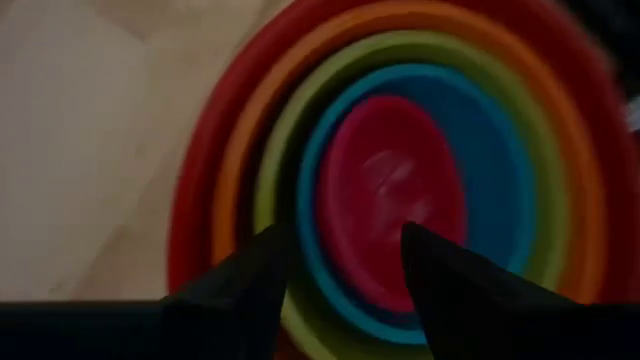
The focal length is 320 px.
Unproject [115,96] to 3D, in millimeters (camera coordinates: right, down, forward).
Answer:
(-131, -55, 203)

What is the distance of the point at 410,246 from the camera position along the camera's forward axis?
97mm

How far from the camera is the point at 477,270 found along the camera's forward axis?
7.1cm

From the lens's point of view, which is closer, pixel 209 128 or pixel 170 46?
pixel 209 128

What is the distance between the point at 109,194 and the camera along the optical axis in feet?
0.658

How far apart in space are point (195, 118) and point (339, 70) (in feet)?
0.387

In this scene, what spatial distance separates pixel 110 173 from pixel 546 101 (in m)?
0.262

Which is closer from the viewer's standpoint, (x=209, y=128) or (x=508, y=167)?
(x=209, y=128)

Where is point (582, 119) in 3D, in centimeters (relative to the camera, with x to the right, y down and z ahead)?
(15.2, -3.7, 18.8)

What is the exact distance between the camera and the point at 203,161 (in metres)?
0.126

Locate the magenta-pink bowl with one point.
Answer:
(389, 171)

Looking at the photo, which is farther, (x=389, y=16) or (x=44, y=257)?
(x=44, y=257)

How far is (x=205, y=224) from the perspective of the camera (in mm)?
130

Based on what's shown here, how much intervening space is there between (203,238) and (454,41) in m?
0.154

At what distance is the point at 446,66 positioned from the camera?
0.559 ft

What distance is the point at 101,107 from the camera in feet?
0.657

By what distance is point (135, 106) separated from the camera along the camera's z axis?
20.7 centimetres

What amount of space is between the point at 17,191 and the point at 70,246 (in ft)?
0.138
